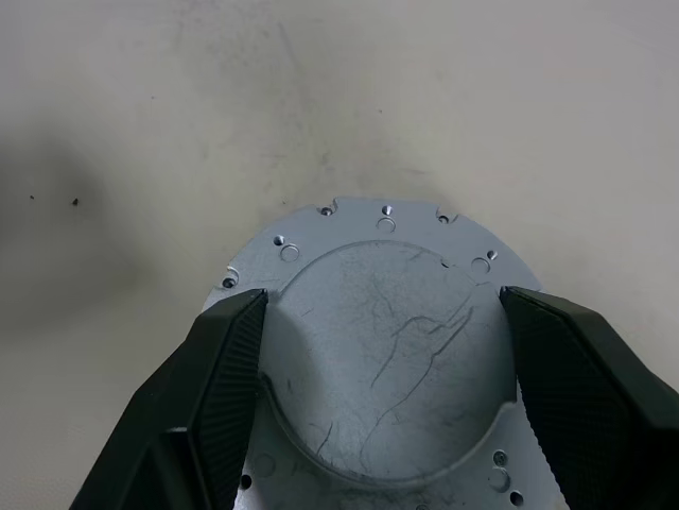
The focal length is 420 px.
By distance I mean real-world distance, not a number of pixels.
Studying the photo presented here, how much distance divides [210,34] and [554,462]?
0.176 metres

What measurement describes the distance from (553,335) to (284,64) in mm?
136

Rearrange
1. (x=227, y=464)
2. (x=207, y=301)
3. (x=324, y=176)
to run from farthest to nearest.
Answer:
(x=324, y=176) > (x=207, y=301) > (x=227, y=464)

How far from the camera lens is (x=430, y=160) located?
5.94 inches

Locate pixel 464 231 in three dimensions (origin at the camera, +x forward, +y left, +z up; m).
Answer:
(0.107, -0.033, 0.006)

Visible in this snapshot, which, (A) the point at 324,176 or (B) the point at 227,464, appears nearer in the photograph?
(B) the point at 227,464

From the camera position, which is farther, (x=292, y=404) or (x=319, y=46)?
(x=319, y=46)

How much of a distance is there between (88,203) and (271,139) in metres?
0.065

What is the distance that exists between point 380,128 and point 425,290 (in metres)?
0.080

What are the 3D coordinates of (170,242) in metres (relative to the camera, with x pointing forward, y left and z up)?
(0.136, 0.053, 0.004)

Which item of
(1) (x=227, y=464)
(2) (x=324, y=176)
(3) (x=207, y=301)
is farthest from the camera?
(2) (x=324, y=176)

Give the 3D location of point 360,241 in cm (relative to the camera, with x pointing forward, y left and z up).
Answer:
(10.2, -0.6, 0.3)

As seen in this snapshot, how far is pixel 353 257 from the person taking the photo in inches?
3.91

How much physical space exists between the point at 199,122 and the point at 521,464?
0.142 m

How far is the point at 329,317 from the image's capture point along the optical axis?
95 millimetres

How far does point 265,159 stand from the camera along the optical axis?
0.485 ft

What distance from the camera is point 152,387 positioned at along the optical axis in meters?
0.062

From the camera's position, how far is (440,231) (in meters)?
0.106

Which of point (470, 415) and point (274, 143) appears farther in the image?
point (274, 143)

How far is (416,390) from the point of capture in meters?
0.088

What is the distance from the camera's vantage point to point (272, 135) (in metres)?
0.151

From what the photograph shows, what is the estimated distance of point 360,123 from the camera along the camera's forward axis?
15.4 centimetres

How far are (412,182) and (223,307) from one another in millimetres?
89
